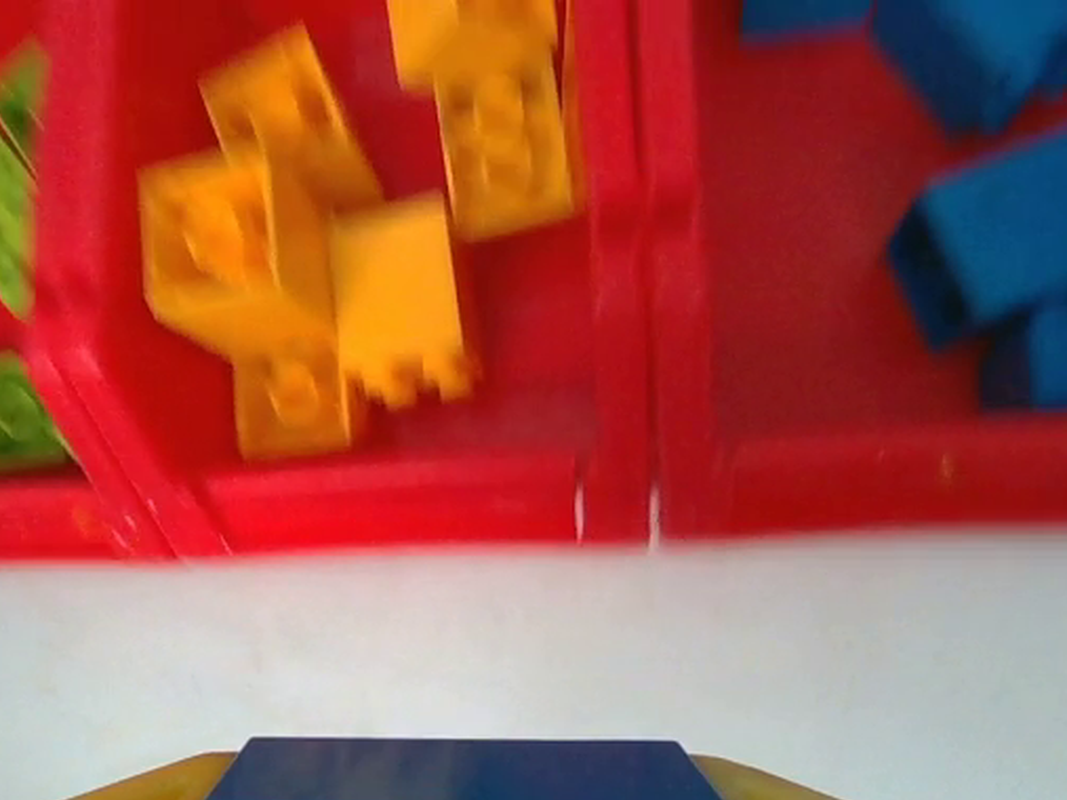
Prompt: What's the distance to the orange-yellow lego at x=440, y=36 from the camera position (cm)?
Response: 20.2 cm.

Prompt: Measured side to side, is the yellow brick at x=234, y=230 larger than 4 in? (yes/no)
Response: No.

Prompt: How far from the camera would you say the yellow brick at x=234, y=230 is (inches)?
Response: 7.2 in.

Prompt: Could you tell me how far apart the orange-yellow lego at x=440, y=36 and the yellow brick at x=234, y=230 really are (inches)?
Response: 2.9 in.

